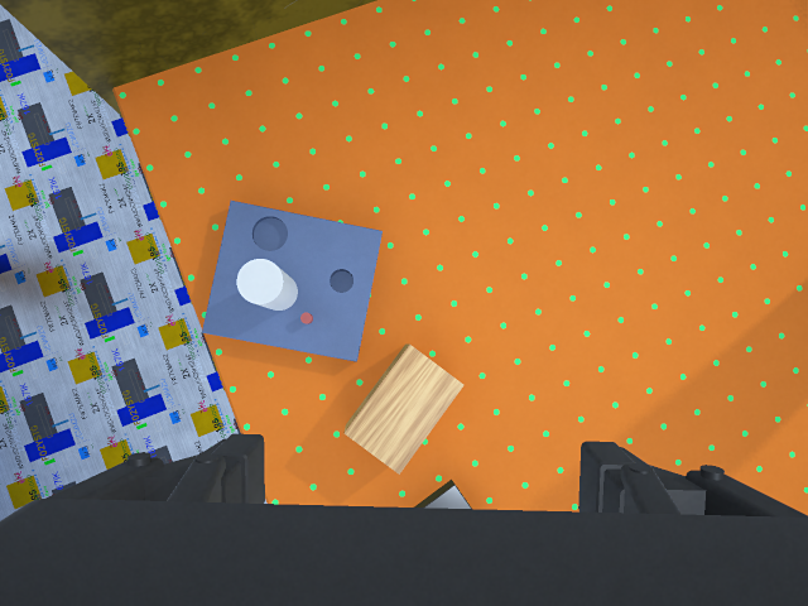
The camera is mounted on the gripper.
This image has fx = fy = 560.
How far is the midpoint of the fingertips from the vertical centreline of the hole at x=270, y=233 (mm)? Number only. 128
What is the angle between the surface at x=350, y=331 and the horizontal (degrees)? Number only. 0
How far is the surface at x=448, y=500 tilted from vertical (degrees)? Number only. 89
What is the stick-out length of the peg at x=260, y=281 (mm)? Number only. 67
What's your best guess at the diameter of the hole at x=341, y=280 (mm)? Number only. 16
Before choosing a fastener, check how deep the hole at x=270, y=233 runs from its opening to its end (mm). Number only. 5
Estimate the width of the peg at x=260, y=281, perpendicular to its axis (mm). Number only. 24
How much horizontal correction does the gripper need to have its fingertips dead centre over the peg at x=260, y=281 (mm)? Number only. 95
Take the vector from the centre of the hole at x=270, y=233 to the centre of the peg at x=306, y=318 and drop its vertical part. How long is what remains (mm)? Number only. 61
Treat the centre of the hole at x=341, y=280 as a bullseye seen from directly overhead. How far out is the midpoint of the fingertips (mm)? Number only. 78
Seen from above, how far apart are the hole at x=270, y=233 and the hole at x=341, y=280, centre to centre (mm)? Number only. 56
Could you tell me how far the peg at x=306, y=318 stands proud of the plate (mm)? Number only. 9
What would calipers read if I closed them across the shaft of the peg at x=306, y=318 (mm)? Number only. 7
